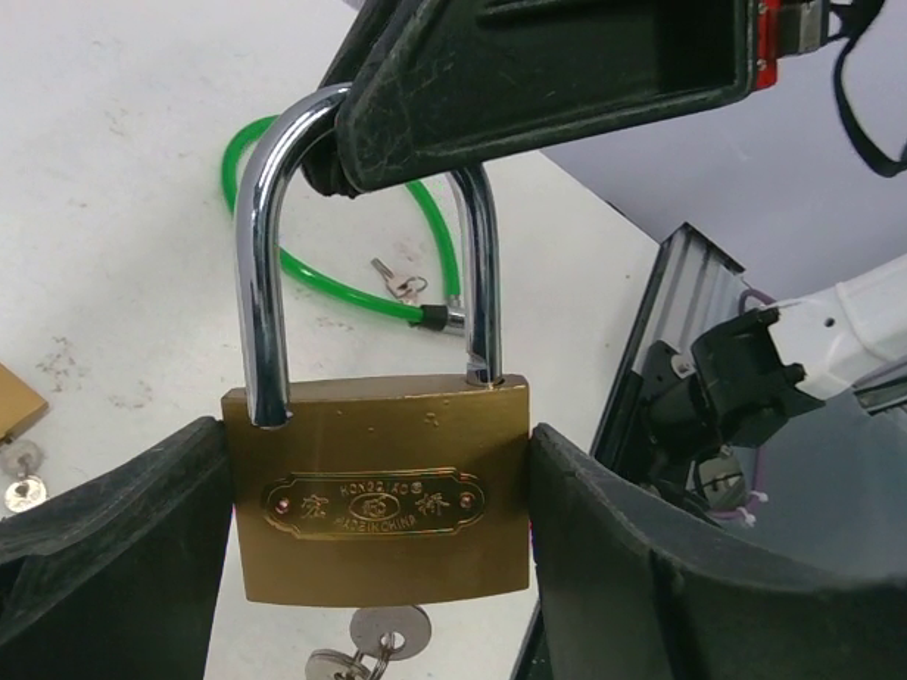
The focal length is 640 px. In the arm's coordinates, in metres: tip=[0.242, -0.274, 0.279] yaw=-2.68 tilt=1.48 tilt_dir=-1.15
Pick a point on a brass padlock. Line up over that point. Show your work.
Brass padlock: at (374, 459)
Going straight down, the gripper lands at: (378, 433)
Offset right in the picture ≈ -0.003 m
Offset up in the picture ≈ -0.011 m
Picture right, in the arm's axes = (cos(yaw), sin(yaw)) = (cos(-2.68), sin(-2.68)) = (-0.895, -0.445)
Picture up, in the arm's axes = (-sin(yaw), cos(yaw)) = (0.445, -0.895)
Move = offset right × picture right + offset up × picture up = -0.003 × (-0.895, -0.445) + (-0.011) × (0.445, -0.895) = (-0.002, 0.011) m
Goal = tip + move = (0.242, -0.274) + (-0.002, 0.011) = (0.240, -0.263) m
Length of the move = √((-0.002)² + 0.011²) = 0.011 m
Lined up to begin with (within 0.02 m)? 0.011 < 0.02, so yes
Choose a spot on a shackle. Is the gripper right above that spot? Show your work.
Shackle: at (301, 125)
Going straight down, the gripper lands at: (378, 433)
Offset right in the picture ≈ -0.037 m
Offset up in the picture ≈ 0.027 m
Picture right, in the arm's axes = (cos(yaw), sin(yaw)) = (cos(-2.68), sin(-2.68)) = (-0.895, -0.445)
Picture up, in the arm's axes = (-sin(yaw), cos(yaw)) = (0.445, -0.895)
Move = offset right × picture right + offset up × picture up = -0.037 × (-0.895, -0.445) + 0.027 × (0.445, -0.895) = (0.045, -0.008) m
Goal = tip + move = (0.242, -0.274) + (0.045, -0.008) = (0.287, -0.282) m
Length of the move = √(0.045² + (-0.008)²) = 0.046 m
Lined up (within 0.02 m)? 0.046 ≥ 0.02, so no
